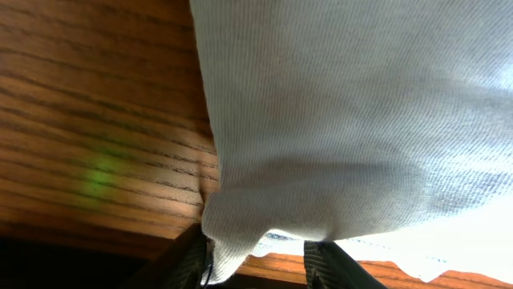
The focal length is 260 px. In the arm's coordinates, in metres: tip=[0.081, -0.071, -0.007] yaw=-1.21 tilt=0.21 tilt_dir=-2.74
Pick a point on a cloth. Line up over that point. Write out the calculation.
Cloth: at (358, 87)
Spot straight below the gripper: (255, 221)
Error right in the image ≈ 0.026 m
Error up in the image ≈ 0.057 m
Image right, in the arm's axes = (cos(yaw), sin(yaw)) = (cos(-1.21), sin(-1.21)) = (0.353, -0.936)
Image up, in the arm's axes = (-sin(yaw), cos(yaw)) = (0.936, 0.353)
Move = error right × image right + error up × image up = 0.026 × (0.353, -0.936) + 0.057 × (0.936, 0.353) = (0.063, -0.004) m
Target = tip + move = (0.081, -0.071) + (0.063, -0.004) = (0.144, -0.075) m
Distance to move = √(0.063² + (-0.004)²) = 0.063 m
Lined up to begin with (within 0.02 m)? 0.063 ≥ 0.02, so no
